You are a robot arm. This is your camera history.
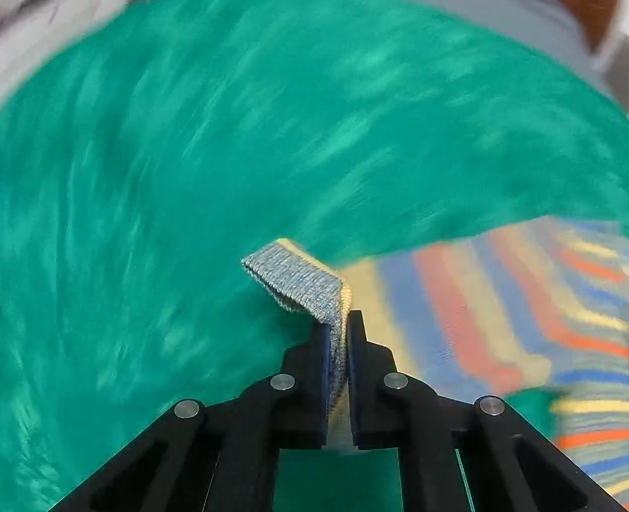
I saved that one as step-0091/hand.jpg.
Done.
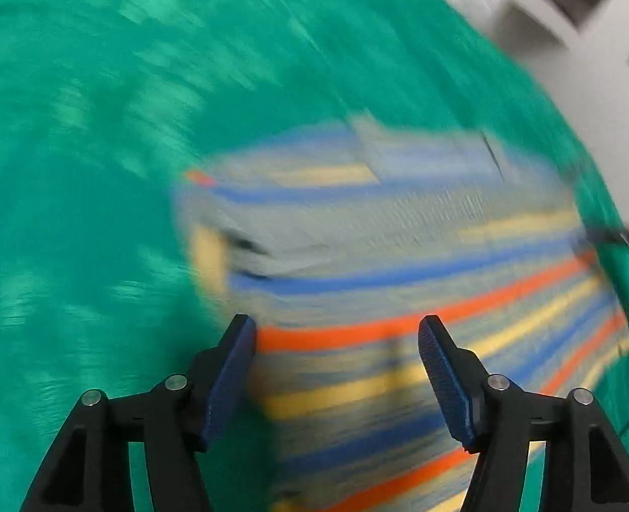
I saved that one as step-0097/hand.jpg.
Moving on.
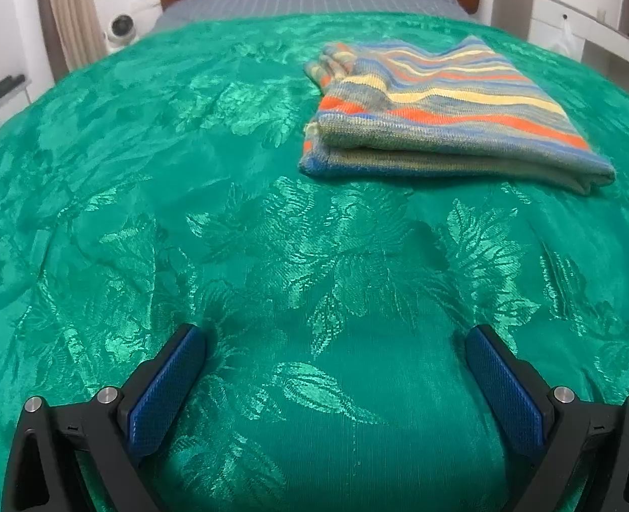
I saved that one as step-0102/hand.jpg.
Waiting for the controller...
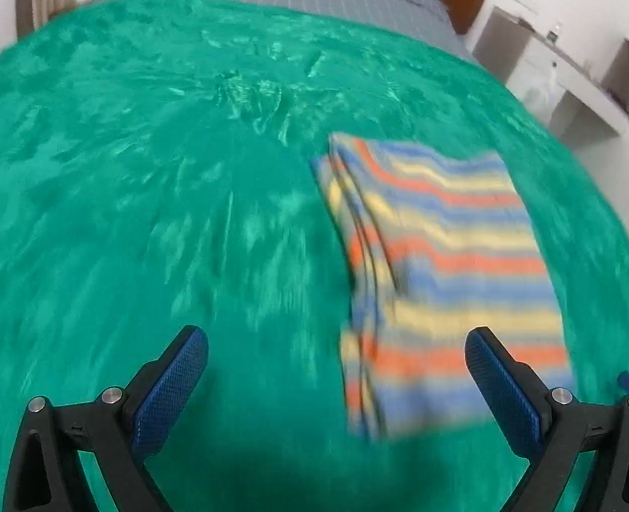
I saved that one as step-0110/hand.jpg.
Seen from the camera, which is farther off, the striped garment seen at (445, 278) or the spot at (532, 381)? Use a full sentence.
For the striped garment seen at (445, 278) versus the spot at (532, 381), the deeper object is the striped garment seen at (445, 278).
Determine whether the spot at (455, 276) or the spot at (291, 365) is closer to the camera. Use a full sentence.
Comparing how far the spot at (455, 276) and the spot at (291, 365) are from the camera, the nearer is the spot at (291, 365).
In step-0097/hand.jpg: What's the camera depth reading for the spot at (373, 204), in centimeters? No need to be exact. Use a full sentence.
The camera's distance to the spot at (373, 204) comes out to 17 cm.
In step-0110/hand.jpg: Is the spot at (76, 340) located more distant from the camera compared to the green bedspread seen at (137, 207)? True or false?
False.
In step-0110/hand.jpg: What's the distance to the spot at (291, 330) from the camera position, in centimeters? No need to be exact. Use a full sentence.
The spot at (291, 330) has a depth from the camera of 17 cm.
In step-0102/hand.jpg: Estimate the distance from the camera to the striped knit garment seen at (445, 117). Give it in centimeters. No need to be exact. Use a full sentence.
Along the camera's viewing axis, the striped knit garment seen at (445, 117) is 15 cm out.
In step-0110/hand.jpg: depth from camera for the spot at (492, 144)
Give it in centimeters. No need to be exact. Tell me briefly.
The spot at (492, 144) sits 39 cm from the camera.
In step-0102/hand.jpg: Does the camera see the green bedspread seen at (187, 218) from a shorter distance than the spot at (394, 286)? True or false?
False.
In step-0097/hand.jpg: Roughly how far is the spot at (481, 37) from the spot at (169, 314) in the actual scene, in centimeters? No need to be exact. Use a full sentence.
From the spot at (481, 37) to the spot at (169, 314) it is 65 cm.
